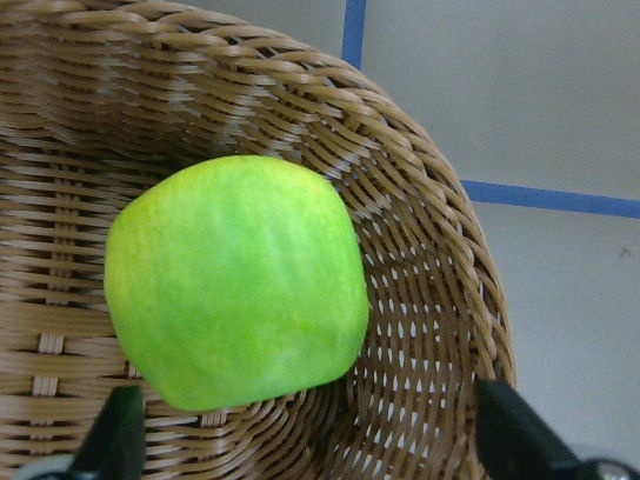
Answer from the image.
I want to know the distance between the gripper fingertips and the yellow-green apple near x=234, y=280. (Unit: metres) 0.039 m.
